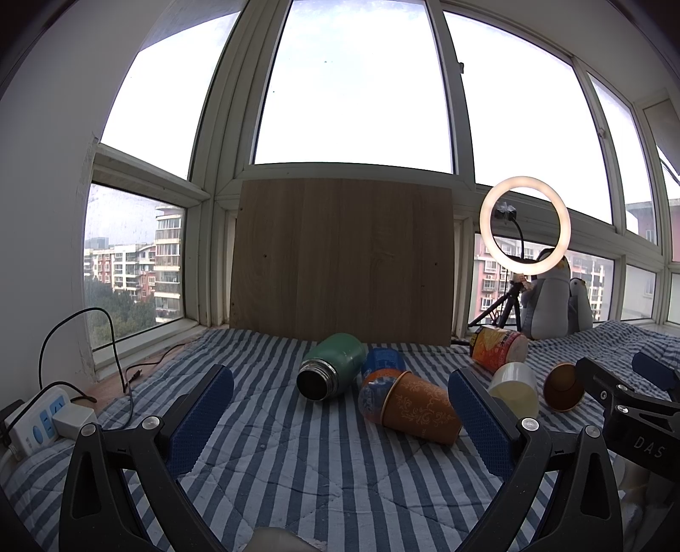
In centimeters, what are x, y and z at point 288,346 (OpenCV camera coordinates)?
(-10.8, 11.8, 51.5)

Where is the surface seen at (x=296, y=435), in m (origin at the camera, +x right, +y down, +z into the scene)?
(-0.048, 0.157, 0.245)

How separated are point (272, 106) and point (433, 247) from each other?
2.074ft

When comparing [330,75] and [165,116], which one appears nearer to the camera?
[165,116]

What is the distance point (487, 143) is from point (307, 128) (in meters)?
0.555

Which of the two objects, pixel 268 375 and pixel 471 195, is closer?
pixel 268 375

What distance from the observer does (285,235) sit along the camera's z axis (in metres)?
0.607

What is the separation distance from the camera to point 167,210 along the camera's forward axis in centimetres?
52.3

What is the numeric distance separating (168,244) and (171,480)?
659 mm

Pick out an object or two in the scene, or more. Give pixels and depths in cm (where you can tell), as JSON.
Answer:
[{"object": "power strip", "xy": [38, 421]}, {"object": "striped bedspread", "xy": [272, 459], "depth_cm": 20.1}, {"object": "blue cup", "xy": [383, 361], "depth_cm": 32.7}, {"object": "wooden board", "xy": [340, 259], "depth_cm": 60.2}, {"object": "green bottle", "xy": [332, 370], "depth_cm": 32.0}, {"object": "orange paper cup", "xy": [419, 408], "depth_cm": 23.6}]

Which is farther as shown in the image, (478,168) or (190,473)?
(478,168)

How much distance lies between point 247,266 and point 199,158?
357 millimetres

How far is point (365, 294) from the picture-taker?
0.599m

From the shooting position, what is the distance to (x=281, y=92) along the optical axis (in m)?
0.633

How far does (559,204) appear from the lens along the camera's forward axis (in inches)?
17.21

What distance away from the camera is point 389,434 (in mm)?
253

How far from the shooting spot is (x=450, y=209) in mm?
600

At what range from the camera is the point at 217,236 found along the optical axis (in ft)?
2.171
